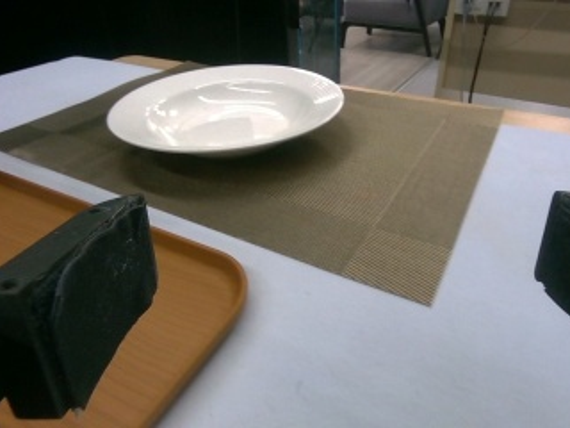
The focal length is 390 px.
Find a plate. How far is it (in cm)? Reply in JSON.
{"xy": [228, 111], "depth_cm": 41.0}
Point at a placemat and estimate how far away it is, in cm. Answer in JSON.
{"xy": [348, 200], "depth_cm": 28.7}
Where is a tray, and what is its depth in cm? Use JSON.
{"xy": [0, 211], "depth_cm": 27.7}
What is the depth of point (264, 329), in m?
0.20
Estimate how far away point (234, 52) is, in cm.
140.3
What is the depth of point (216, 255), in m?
0.22
